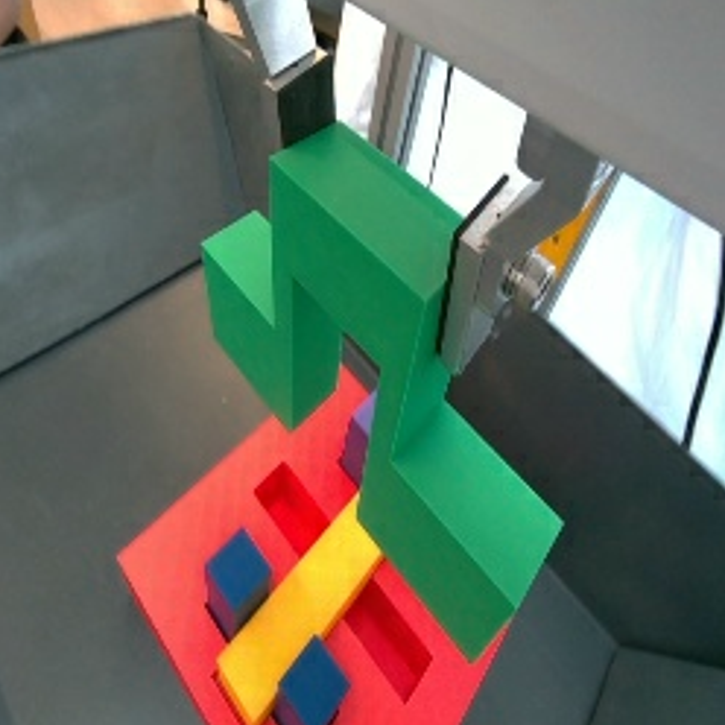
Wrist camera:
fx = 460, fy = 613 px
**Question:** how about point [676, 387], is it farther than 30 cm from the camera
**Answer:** yes

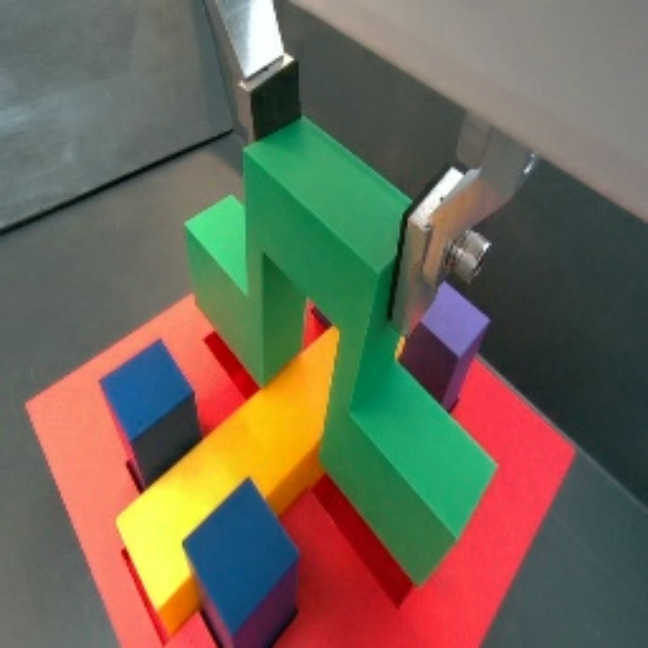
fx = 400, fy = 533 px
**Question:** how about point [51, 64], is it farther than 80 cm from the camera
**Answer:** no

